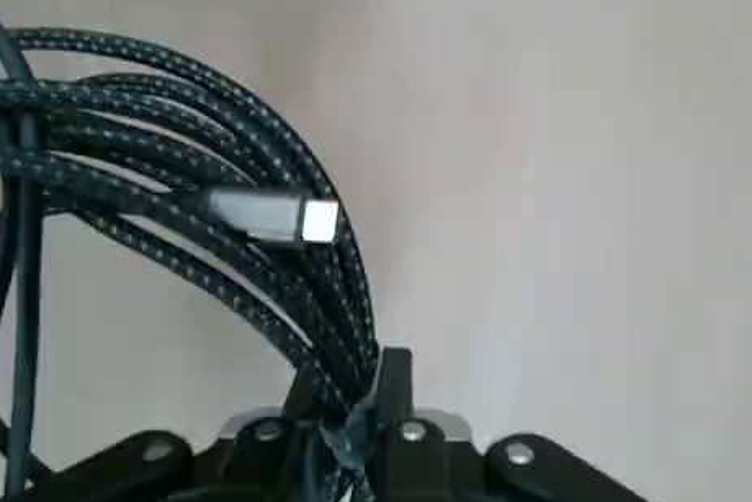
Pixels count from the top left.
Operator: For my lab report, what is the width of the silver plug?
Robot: Roughly 0.4 in
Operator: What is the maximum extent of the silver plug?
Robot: Roughly 1.0 in
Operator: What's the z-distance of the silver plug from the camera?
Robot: Roughly 5.2 in
